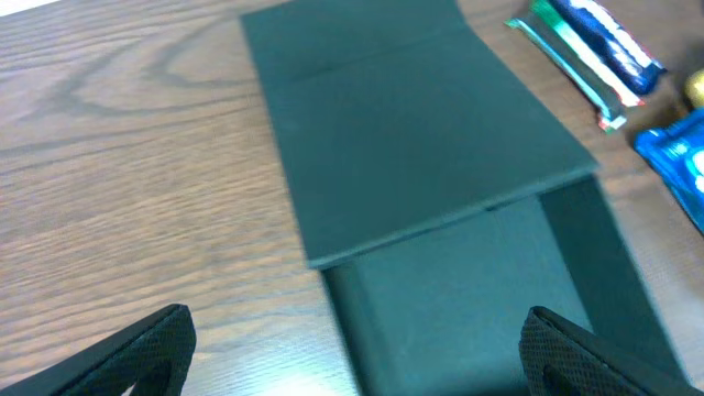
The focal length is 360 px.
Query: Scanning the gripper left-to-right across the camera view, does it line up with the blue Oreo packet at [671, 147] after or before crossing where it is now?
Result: after
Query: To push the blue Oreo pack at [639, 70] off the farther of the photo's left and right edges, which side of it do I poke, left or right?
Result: right
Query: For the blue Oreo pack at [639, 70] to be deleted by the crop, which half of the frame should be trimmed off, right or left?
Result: right
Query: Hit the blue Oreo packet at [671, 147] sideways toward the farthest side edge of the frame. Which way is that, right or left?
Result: left
